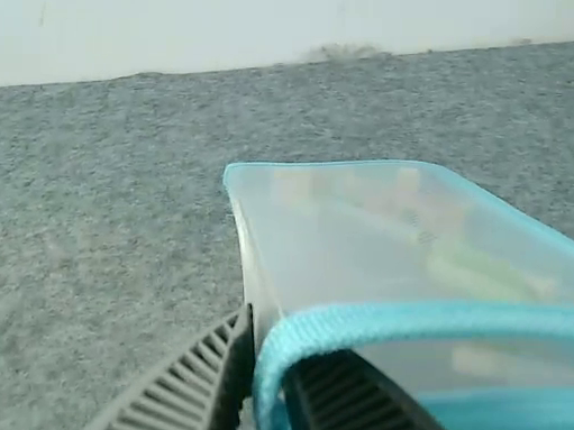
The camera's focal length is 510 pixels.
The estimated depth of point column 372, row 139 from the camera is 30 centimeters.
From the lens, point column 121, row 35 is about 35 centimeters away.
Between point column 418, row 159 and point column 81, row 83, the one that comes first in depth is point column 418, row 159.
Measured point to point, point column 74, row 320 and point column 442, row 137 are 22 centimeters apart.
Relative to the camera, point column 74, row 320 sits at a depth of 23 centimeters.
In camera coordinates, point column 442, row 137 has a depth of 30 centimeters.
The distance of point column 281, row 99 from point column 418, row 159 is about 10 centimeters.
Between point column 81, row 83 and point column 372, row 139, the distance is 20 centimeters.
